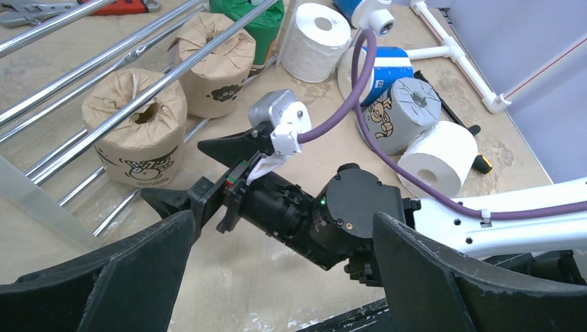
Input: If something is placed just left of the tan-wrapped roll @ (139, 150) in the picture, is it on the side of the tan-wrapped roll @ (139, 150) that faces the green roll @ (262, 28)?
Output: no
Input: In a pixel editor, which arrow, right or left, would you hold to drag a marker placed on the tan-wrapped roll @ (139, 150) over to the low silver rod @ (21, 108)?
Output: left
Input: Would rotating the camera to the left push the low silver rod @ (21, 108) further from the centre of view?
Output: no
